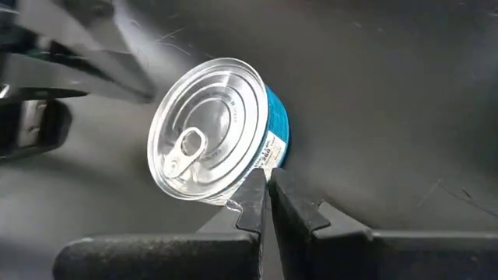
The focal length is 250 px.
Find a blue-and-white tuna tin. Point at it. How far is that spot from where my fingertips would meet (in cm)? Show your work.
Where the fingertips would meet: at (272, 181), depth ≈ 10.9 cm
Blue-and-white tuna tin: at (219, 134), depth ≈ 13.7 cm
Ahead = object depth − fingertip depth = 13.7 − 10.9 = 2.8 cm
Right of the fingertips ≈ -2.6 cm
Down from the fingertips ≈ -2.0 cm
Total distance = √(ahead² + right² + down²) = √(2.8² + (-2.6)² + (-2.0)²) = 4.3 cm
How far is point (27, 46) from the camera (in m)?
0.152
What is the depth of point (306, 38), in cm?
17.3
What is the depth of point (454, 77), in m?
0.119
